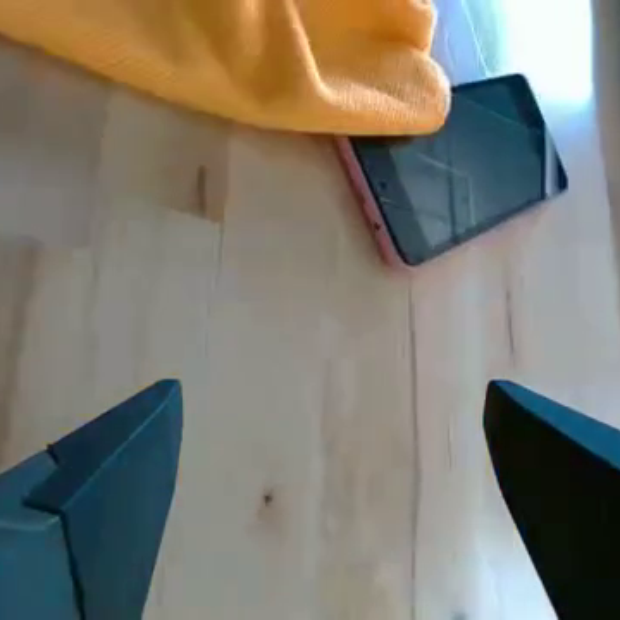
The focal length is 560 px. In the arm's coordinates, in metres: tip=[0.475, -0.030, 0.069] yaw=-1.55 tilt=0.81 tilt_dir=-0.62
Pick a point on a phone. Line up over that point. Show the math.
Phone: at (457, 164)
Spot straight below the gripper: (200, 424)
Offset right in the picture ~ 0.121 m
Offset up in the picture ~ 0.123 m
Picture right, in the arm's axes = (cos(yaw), sin(yaw)) = (cos(-1.55), sin(-1.55)) = (0.021, -1.000)
Picture up, in the arm's axes = (-sin(yaw), cos(yaw)) = (1.000, 0.021)
Move = offset right * picture right + offset up * picture up = 0.121 * (0.021, -1.000) + 0.123 * (1.000, 0.021) = (0.126, -0.118) m
New position = tip + move = (0.475, -0.030) + (0.126, -0.118) = (0.601, -0.148) m
Distance to move = sqrt(0.126**2 + (-0.118)**2) = 0.173 m
Already lined up (within 0.02 m)? 0.173 >= 0.02, so no
